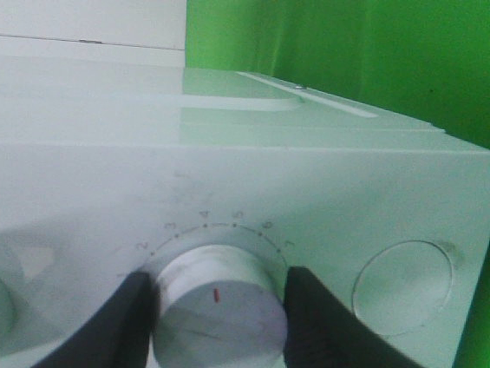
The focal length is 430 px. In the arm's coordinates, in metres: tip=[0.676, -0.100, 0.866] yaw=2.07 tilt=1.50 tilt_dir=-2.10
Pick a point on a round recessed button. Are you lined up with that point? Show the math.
Round recessed button: pixel (403, 285)
Spot straight below the gripper: (213, 305)
Gap right in the image ≈ -0.003 m
Gap up in the image ≈ 0.011 m
Image right, in the arm's axes = (cos(yaw), sin(yaw)) = (cos(2.07), sin(2.07)) = (-0.479, 0.878)
Image up, in the arm's axes = (-sin(yaw), cos(yaw)) = (-0.878, -0.479)
Move = gap right × image right + gap up × image up = -0.003 × (-0.479, 0.878) + 0.011 × (-0.878, -0.479) = (-0.008, -0.008) m
New position = tip + move = (0.676, -0.100) + (-0.008, -0.008) = (0.668, -0.108) m
Distance to move = √((-0.008)² + (-0.008)²) = 0.011 m
Lined up (within 0.02 m)? 0.011 < 0.02, so yes
